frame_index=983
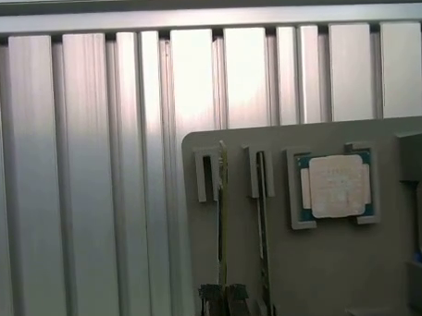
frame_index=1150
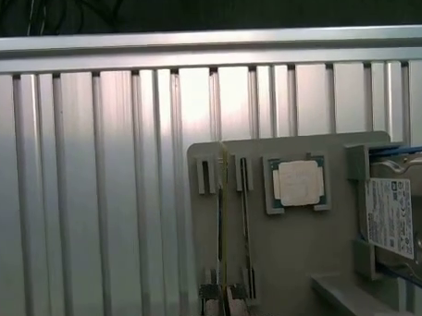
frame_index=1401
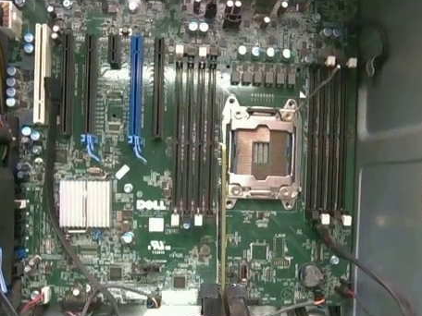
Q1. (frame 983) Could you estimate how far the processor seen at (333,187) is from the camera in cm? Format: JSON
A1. {"value_cm": 25.3}

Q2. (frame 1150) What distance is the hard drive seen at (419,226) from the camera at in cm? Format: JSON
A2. {"value_cm": 26.0}

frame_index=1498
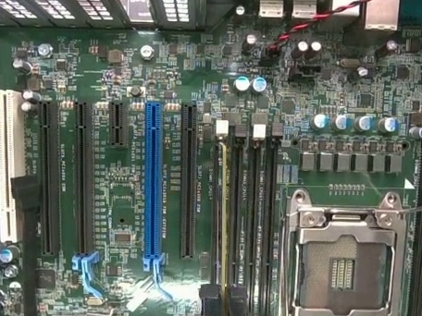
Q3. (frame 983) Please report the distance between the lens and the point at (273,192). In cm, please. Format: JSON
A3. {"value_cm": 24.8}

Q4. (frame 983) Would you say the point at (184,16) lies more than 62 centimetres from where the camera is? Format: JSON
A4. {"value": false}

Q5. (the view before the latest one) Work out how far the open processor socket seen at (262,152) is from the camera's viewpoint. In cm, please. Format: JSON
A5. {"value_cm": 34.2}

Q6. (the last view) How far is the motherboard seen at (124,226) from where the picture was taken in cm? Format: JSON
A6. {"value_cm": 21.9}

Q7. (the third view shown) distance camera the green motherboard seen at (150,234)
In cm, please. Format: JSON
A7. {"value_cm": 33.2}

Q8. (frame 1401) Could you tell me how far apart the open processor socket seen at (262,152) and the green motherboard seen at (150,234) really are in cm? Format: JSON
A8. {"value_cm": 12.9}

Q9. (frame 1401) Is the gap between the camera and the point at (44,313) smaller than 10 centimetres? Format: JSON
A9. {"value": false}

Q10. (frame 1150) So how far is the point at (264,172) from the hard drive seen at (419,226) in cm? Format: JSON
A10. {"value_cm": 14.2}

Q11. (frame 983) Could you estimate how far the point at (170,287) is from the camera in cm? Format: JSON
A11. {"value_cm": 26.7}

